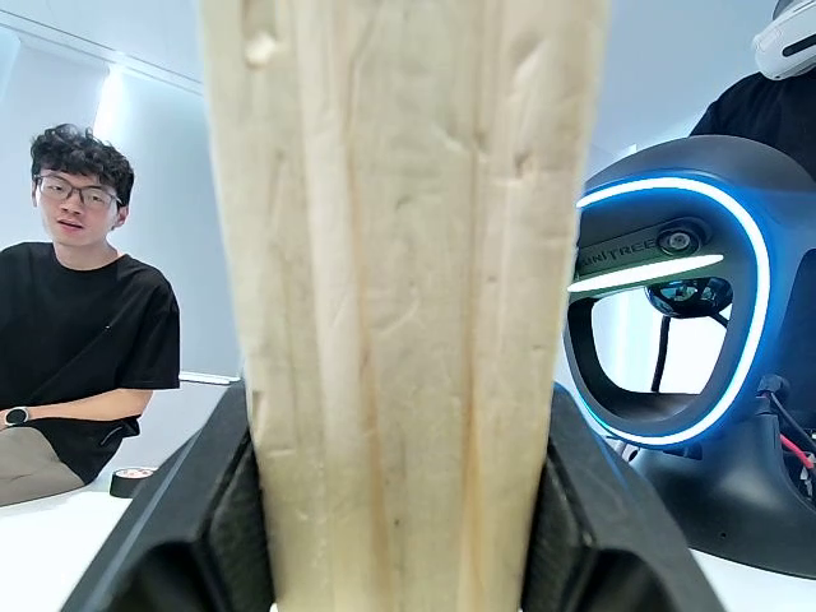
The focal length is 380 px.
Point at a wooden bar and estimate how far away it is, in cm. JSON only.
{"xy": [443, 274], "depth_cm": 5.5}
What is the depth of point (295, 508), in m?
0.062
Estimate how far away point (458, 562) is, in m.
0.066
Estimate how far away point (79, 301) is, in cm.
98.1
